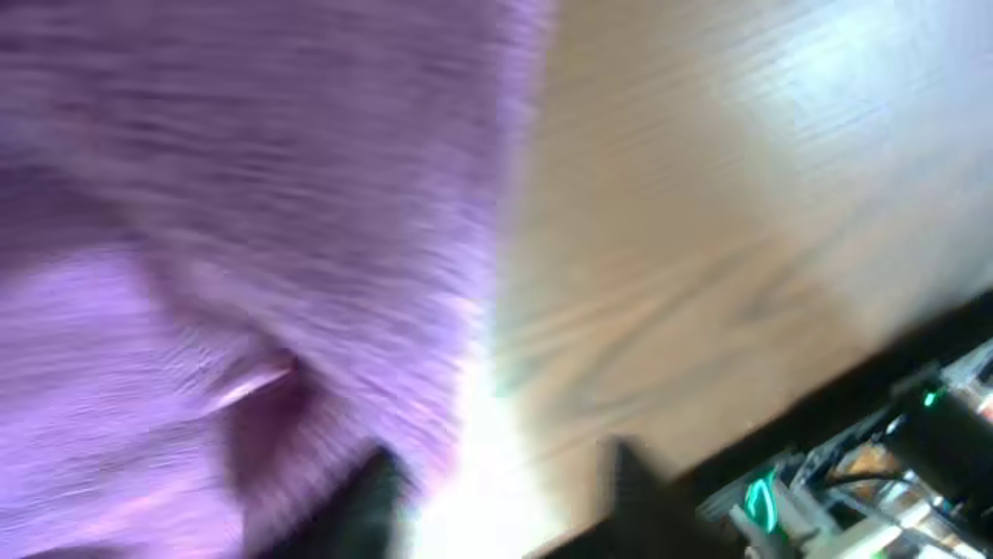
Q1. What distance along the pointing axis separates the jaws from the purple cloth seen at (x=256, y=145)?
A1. Around 0.025 metres forward.

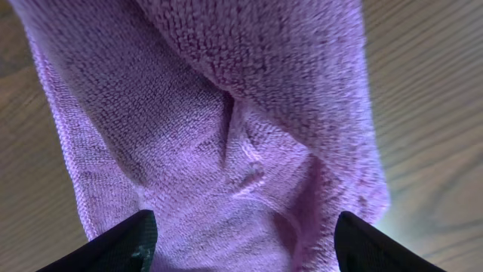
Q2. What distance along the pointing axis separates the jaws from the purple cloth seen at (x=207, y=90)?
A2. Around 0.046 metres forward.

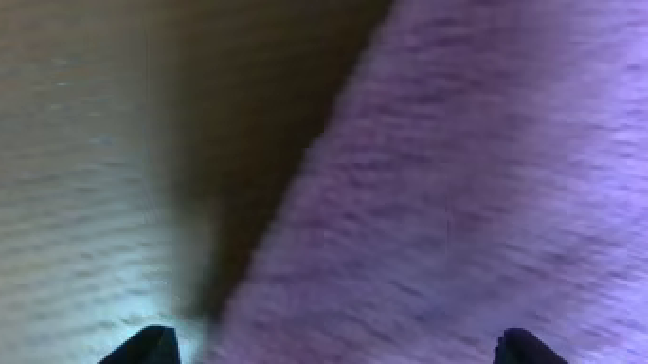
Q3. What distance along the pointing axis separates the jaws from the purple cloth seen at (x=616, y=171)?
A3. Around 0.045 metres forward.

